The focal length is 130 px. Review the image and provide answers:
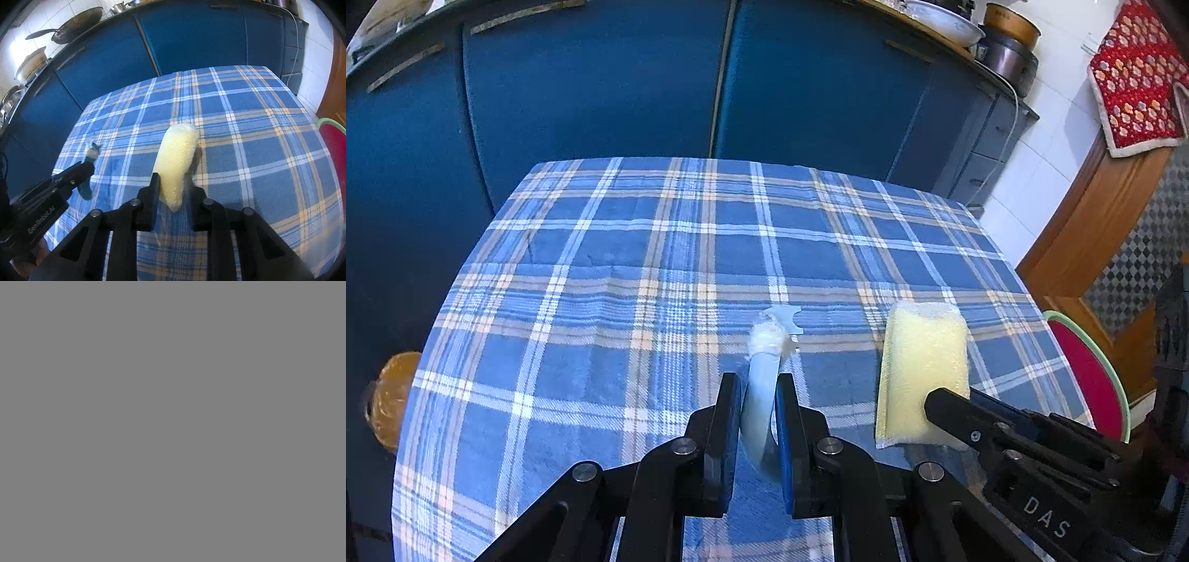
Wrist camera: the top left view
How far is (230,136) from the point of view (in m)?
0.158

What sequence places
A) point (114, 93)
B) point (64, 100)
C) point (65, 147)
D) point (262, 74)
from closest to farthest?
point (262, 74) → point (65, 147) → point (114, 93) → point (64, 100)

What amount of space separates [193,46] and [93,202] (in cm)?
58.4

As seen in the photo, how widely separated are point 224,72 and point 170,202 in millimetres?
290

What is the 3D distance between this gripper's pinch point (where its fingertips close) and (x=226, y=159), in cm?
6.6

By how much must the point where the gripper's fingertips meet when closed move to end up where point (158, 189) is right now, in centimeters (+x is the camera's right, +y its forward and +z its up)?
(-1.1, -2.7, -0.1)

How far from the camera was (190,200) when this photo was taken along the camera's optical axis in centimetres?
8.3

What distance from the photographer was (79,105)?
18.78 inches

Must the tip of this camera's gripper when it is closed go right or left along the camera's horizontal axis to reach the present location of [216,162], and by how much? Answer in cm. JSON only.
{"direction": "right", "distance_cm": 5.1}

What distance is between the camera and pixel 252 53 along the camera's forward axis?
47.6 centimetres

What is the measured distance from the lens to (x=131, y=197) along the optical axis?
5.83 inches

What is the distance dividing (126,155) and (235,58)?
2.114 feet

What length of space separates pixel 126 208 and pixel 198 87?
242 mm

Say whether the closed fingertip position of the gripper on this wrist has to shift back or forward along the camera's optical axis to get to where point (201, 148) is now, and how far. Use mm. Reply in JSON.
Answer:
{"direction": "forward", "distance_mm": 32}

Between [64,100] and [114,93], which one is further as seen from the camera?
[64,100]

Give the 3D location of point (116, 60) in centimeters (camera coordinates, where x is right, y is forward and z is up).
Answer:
(-20.8, 39.8, 31.1)

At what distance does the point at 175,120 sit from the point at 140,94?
142 millimetres

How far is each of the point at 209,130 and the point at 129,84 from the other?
448 millimetres

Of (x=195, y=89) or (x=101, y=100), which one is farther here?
(x=101, y=100)

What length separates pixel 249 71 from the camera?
0.787 feet

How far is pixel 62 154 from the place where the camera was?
0.260 meters

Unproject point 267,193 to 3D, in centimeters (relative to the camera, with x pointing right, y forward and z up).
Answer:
(9.9, 10.4, -5.2)

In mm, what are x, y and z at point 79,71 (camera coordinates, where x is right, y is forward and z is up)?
(-362, 369, 280)

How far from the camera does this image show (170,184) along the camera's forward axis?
0.116 meters

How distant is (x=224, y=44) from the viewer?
1.423 feet

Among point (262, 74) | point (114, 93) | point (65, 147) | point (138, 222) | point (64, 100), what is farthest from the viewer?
point (64, 100)

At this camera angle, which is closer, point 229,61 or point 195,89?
point 195,89
